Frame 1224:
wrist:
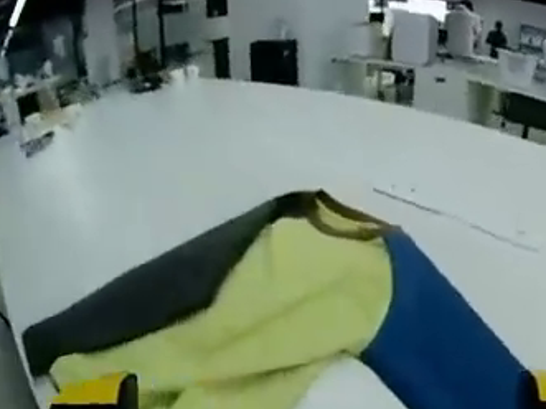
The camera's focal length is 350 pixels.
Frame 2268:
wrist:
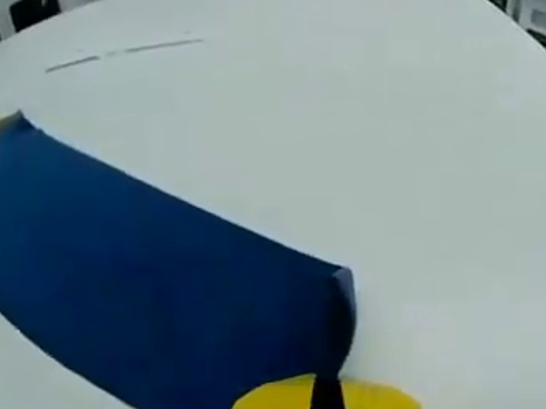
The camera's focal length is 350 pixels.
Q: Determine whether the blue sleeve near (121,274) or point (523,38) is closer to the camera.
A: The blue sleeve near (121,274).
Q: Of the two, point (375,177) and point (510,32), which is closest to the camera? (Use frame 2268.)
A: Point (375,177).
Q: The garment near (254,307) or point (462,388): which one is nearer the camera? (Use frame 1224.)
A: Point (462,388).
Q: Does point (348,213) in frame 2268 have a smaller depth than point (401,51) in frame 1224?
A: Yes.
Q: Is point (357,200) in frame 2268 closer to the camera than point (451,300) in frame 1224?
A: Yes.
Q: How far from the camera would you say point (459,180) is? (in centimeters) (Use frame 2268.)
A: 17.5 cm.
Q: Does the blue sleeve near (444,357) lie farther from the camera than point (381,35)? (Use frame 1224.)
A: No.
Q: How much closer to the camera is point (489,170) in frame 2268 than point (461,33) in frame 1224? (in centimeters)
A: 316.2 cm.
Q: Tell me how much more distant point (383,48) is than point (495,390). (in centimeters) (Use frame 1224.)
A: 228.4 cm.
